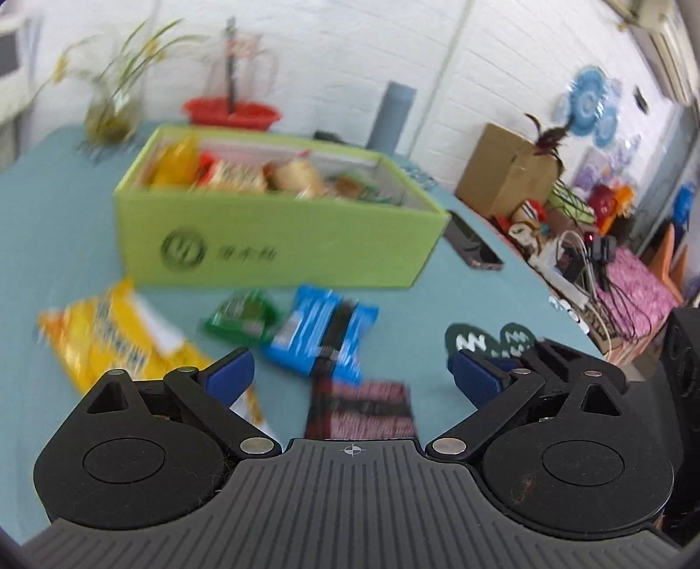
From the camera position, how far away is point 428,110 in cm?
75.8

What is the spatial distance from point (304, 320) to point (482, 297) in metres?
0.245

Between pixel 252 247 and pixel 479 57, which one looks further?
pixel 479 57

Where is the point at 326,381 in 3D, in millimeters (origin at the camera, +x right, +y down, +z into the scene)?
(-20, 70, 205)

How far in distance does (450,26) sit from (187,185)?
73.9 cm

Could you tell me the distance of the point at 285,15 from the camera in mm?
489

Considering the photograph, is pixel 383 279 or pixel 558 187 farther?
pixel 558 187

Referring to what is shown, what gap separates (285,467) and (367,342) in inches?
8.65

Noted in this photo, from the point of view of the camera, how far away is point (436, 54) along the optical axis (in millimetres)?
654

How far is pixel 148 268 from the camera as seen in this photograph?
8.64 inches

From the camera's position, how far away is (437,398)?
0.246m

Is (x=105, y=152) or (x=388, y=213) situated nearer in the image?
(x=388, y=213)

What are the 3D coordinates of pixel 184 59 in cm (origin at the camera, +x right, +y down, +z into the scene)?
(-34.0, -42.6, 47.3)

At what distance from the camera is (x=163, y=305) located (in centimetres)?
22.8

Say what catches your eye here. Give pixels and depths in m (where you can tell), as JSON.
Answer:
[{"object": "green box", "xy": [280, 236], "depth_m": 0.247}, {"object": "dark red snack packet", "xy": [360, 409]}]

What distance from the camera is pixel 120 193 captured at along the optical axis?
174mm

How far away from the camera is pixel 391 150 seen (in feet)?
2.032

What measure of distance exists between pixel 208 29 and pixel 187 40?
0.047 metres
